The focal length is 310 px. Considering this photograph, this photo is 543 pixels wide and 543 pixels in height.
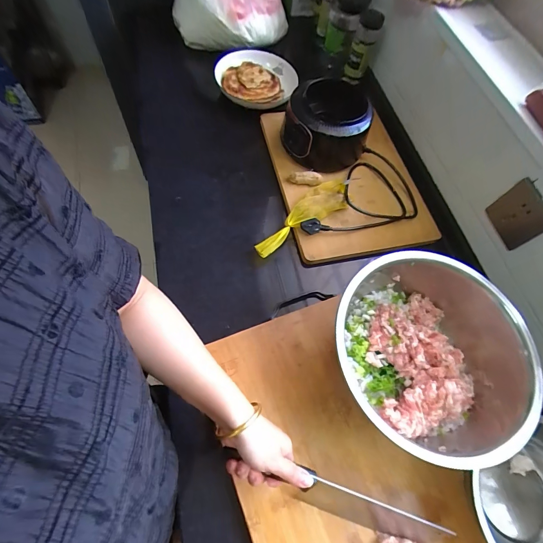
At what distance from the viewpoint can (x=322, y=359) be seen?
49.6 cm

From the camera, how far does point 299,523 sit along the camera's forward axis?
40.7 cm

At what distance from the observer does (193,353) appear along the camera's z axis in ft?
1.20

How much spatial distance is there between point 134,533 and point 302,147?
24.58 inches

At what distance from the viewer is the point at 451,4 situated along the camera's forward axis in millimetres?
617

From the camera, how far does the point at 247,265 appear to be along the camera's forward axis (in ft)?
1.93

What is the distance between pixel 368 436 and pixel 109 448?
0.39 meters

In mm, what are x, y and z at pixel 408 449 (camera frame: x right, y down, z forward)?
(158, 204, 361)

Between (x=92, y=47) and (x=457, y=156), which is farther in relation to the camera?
(x=92, y=47)

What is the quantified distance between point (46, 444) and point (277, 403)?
0.34 m

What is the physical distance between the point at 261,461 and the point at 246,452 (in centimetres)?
1.8

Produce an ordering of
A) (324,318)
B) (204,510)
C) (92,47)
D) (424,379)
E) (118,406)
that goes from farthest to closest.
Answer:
(92,47) → (324,318) → (424,379) → (204,510) → (118,406)

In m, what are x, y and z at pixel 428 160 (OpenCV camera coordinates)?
(0.446, -0.315, 0.895)

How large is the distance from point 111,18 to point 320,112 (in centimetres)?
61.5

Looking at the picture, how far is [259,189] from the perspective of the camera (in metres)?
0.69

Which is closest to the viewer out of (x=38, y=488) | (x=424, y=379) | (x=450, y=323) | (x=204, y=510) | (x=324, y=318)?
(x=38, y=488)

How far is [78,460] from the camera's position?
17.9 cm

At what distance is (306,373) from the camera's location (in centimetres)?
48.9

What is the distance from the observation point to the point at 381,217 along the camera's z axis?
0.64 metres

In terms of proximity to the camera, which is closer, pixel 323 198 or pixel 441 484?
pixel 441 484

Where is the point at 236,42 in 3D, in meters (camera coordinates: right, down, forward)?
(-0.088, -0.575, 0.787)

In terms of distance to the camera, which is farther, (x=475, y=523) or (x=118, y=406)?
(x=475, y=523)

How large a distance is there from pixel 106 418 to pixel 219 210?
0.49m
